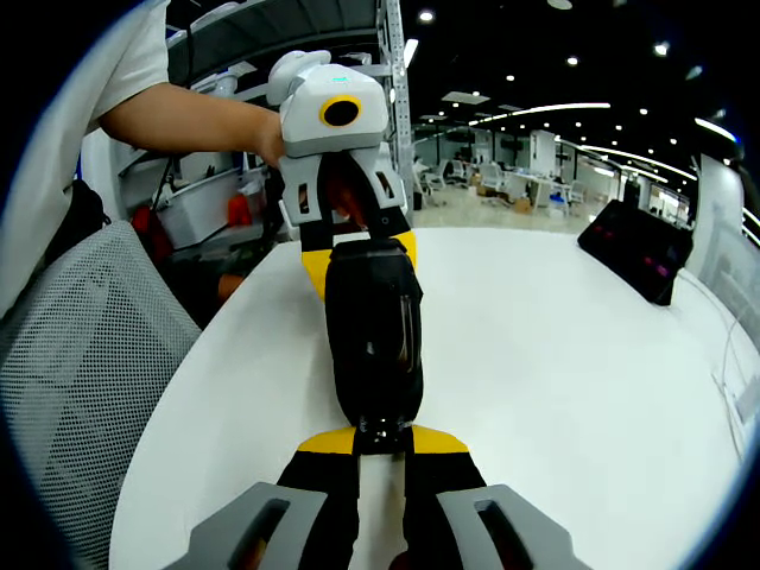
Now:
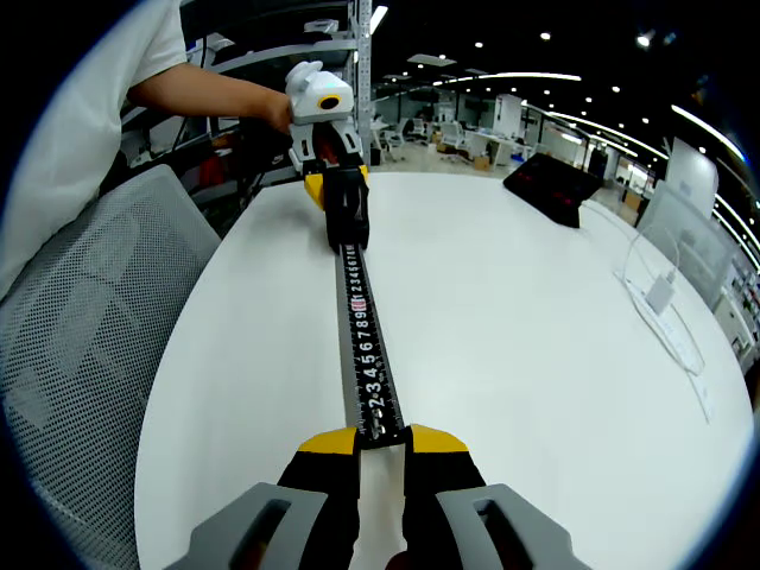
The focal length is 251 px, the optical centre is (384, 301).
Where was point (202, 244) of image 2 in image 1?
[172, 332]
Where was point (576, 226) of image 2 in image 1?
[668, 303]
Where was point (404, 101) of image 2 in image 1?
[442, 142]
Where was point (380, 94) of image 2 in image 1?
[419, 135]
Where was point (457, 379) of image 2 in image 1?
out of view
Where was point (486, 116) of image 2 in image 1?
[522, 156]
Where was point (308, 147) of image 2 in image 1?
[309, 198]
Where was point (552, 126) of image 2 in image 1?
[585, 160]
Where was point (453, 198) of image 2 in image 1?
[530, 274]
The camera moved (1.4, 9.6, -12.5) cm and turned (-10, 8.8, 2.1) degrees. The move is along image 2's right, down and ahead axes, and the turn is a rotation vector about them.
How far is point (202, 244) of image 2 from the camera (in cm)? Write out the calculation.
In image 1: (172, 332)
Lens distortion: too large to triangulate
Depth by eye ≈ 28.5 cm
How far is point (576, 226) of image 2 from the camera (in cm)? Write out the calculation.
In image 1: (668, 303)
Lens distortion: too large to triangulate
Depth by eye ≈ 37.2 cm
